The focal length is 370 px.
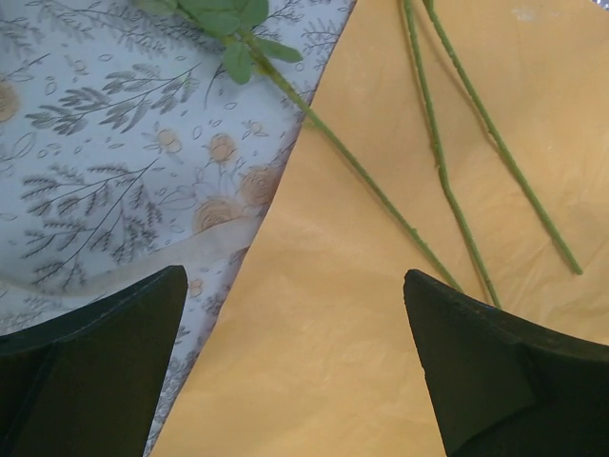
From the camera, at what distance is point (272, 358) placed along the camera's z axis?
30.7cm

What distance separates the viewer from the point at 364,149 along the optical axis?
0.296 metres

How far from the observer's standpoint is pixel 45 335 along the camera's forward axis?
0.079 meters

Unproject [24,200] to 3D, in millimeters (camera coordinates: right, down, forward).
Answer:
(-180, -21, 243)

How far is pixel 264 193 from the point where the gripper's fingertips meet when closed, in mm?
145

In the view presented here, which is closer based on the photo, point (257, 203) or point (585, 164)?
point (257, 203)

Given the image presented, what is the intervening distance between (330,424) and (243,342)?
11.8 centimetres

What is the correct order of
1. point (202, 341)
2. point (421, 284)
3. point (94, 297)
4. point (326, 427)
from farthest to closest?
point (326, 427) → point (202, 341) → point (94, 297) → point (421, 284)

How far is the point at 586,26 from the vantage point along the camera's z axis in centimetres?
33.3

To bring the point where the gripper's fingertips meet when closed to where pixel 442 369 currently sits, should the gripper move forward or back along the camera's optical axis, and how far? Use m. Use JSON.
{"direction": "back", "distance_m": 0.040}

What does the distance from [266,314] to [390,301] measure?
4.37 inches

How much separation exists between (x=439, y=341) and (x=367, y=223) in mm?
200

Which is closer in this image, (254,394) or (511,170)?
(254,394)

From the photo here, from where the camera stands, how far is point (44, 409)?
0.068 metres

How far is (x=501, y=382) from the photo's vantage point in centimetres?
7.8

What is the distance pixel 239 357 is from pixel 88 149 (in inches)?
7.44

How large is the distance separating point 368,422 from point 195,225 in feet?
0.790

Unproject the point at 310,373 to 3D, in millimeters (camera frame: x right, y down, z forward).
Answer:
(12, 121, 319)

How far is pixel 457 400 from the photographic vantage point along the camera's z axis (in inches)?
3.92

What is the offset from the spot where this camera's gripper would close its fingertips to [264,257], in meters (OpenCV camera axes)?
(-0.024, 0.002, 0.138)

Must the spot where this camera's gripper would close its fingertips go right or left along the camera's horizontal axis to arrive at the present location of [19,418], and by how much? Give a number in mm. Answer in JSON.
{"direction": "left", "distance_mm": 46}

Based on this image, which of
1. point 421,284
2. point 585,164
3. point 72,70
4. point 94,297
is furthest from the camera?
point 585,164

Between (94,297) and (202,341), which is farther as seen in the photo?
(202,341)

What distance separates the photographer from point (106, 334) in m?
0.089

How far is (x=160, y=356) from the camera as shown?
12.5 cm

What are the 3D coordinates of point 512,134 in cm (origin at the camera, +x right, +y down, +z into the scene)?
(19.4, -8.7, 33.2)

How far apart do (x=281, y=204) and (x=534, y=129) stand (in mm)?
246
